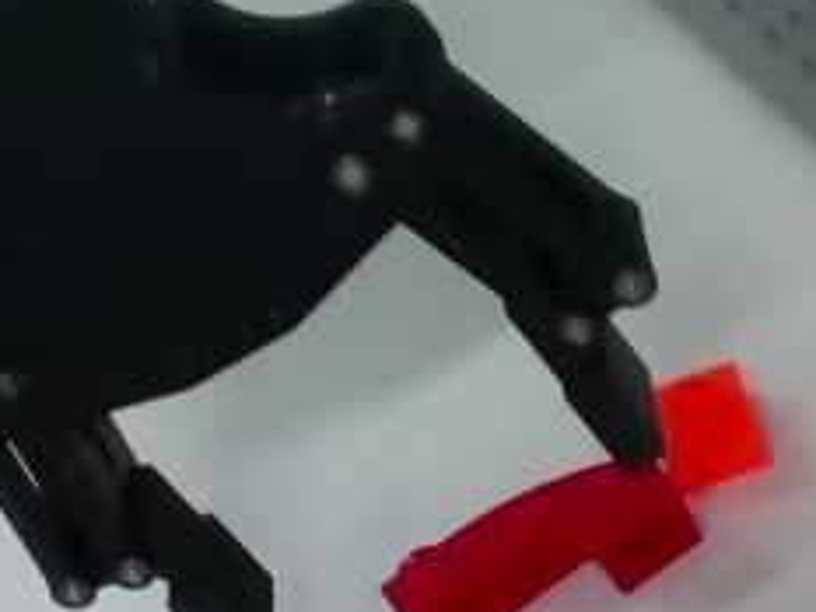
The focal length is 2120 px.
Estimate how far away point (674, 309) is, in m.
0.362
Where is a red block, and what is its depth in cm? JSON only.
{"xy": [716, 442], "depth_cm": 33.5}
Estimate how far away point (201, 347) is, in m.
0.271
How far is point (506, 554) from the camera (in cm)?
33.4
